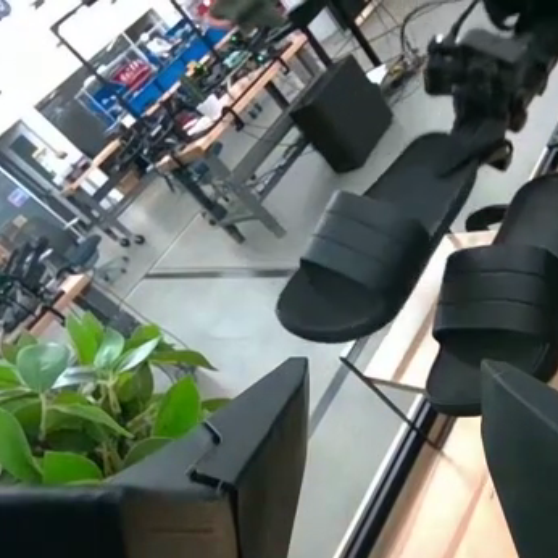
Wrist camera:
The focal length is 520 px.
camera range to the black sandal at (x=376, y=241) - 37 cm.
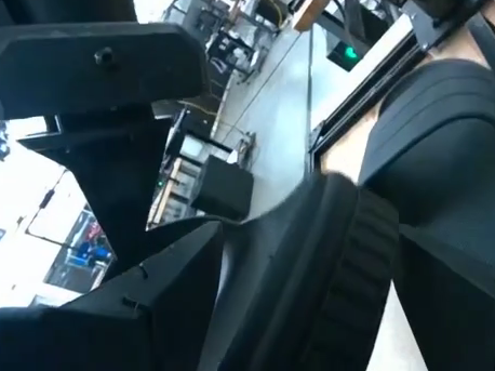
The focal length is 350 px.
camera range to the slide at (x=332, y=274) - 8 cm.
